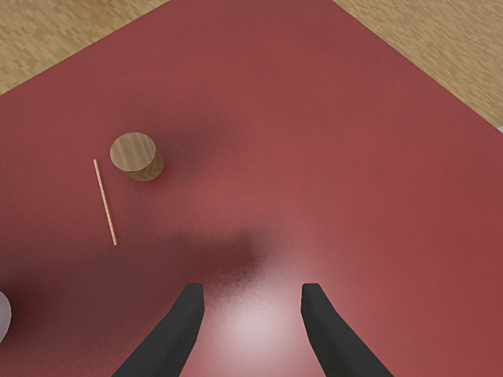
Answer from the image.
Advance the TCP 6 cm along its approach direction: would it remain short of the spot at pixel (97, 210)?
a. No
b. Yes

b

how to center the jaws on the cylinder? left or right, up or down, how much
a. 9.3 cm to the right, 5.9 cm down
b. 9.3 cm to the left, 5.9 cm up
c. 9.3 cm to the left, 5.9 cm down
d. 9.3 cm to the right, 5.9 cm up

b

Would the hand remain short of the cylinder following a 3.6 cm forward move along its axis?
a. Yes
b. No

a

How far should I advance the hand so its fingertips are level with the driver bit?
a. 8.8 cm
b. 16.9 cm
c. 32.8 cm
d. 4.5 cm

a

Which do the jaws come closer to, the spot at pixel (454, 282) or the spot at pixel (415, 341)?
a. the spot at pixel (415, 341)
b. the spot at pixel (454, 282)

a

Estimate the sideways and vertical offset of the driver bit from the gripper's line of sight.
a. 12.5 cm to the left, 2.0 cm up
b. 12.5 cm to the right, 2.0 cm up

a

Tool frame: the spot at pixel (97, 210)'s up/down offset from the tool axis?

1.4 cm up

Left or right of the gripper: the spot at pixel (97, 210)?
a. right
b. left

b

